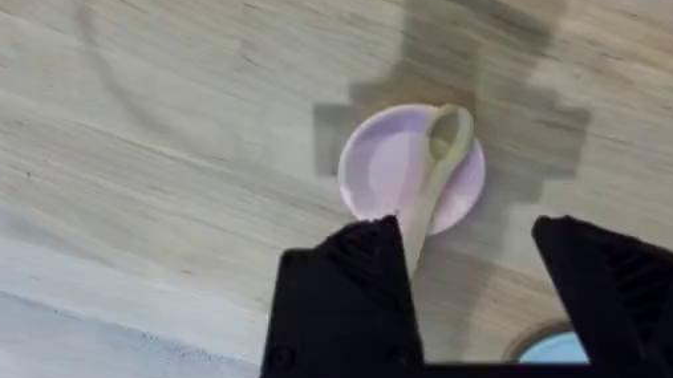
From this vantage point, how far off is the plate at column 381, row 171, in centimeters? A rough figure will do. 27 cm
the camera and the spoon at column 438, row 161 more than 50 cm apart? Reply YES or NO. NO
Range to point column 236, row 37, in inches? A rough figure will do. 10 in
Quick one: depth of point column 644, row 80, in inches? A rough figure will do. 10 in
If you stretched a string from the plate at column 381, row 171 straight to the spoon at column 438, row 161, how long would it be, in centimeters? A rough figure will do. 3 cm
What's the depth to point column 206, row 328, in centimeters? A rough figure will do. 33 cm
